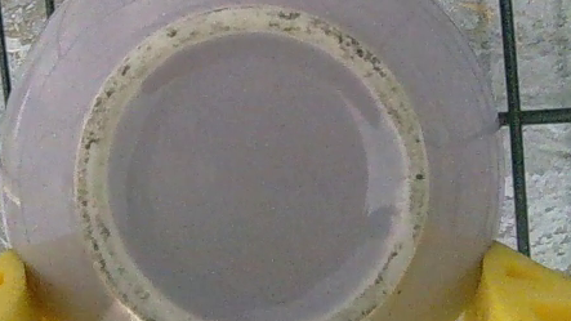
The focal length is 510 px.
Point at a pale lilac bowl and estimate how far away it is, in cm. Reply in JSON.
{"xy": [250, 150], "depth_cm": 7.0}
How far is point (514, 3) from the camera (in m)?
0.159
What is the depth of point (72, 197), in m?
0.072
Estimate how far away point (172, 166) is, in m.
0.071
